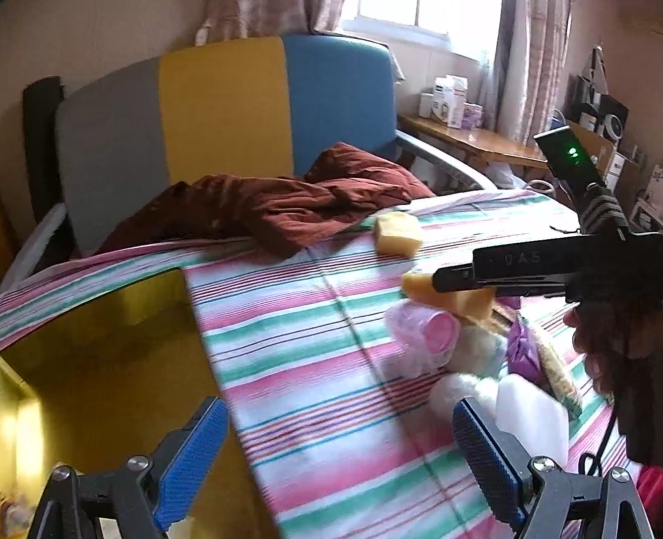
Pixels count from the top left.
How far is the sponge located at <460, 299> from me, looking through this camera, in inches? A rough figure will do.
Looks like 9 in.
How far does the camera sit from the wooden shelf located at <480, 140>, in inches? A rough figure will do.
I'd say 41 in.
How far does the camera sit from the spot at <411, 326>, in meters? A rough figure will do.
Its depth is about 0.22 m.
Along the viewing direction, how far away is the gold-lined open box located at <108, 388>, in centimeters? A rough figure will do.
About 22 cm.
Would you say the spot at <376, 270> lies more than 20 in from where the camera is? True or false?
false
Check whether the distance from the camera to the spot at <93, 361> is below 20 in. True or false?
true
